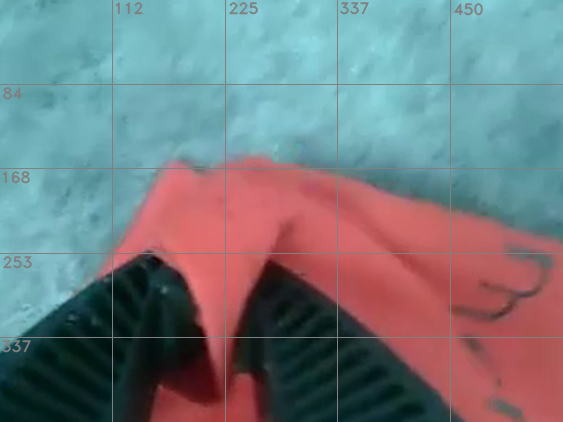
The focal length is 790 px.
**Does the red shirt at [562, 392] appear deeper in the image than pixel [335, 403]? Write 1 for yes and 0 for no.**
1

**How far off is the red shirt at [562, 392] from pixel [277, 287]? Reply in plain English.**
From pixel [277, 287] to the red shirt at [562, 392] it is 66 mm.

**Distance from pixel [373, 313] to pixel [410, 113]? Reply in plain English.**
The distance of pixel [410, 113] from pixel [373, 313] is about 41 mm.

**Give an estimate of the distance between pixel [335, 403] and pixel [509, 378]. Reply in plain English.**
The straight-line distance between pixel [335, 403] and pixel [509, 378] is 66 mm.

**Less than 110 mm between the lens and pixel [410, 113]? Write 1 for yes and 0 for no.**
0

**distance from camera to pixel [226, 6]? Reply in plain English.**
The range from the camera to pixel [226, 6] is 143 mm.

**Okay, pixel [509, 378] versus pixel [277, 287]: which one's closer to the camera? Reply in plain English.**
Of pixel [277, 287] and pixel [509, 378], the one nearer the lens is pixel [277, 287].

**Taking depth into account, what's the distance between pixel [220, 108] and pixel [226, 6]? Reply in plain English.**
The 3D distance between pixel [220, 108] and pixel [226, 6] comes to 19 mm.

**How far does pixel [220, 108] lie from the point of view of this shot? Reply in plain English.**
Along the camera's viewing axis, pixel [220, 108] is 148 mm out.

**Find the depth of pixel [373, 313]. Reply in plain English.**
Along the camera's viewing axis, pixel [373, 313] is 143 mm out.

